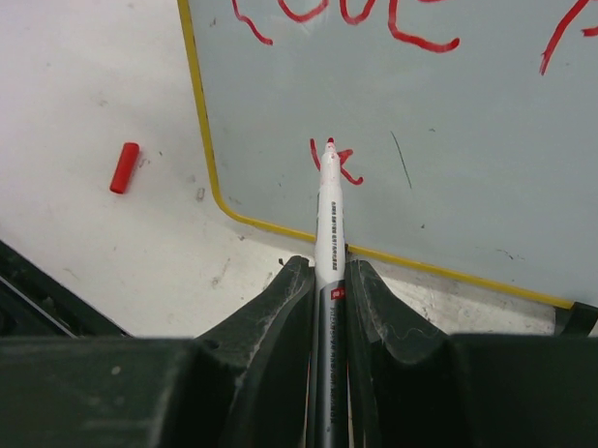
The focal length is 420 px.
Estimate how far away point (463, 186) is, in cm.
21.4
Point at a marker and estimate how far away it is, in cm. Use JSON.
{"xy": [327, 423], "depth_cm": 9.8}
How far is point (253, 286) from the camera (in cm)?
28.8
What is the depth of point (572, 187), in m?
0.19
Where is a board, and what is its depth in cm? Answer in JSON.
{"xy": [535, 106], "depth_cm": 17.9}
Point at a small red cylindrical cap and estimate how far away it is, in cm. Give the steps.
Position in the image: (128, 158)
Edges: (116, 193), (133, 143)
Span in pixels = sqrt((133 - 116)**2 + (193 - 143)**2) = 53 px
Real span ~ 4.3 cm
Distance from the camera = focal length * real span / span in pixels = 420 * 4.3 / 53 = 34.1 cm
